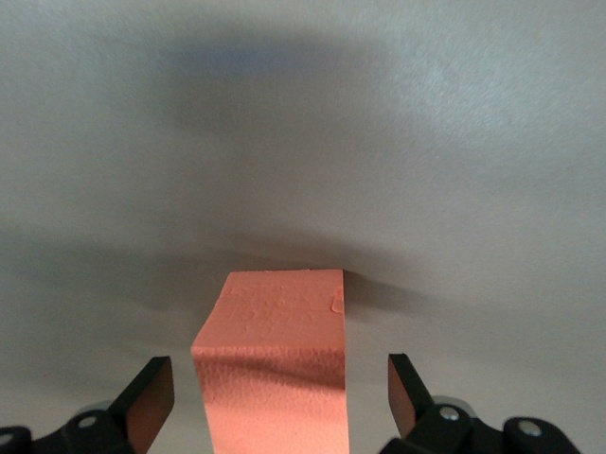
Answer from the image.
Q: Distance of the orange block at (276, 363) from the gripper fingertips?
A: 2.8 centimeters
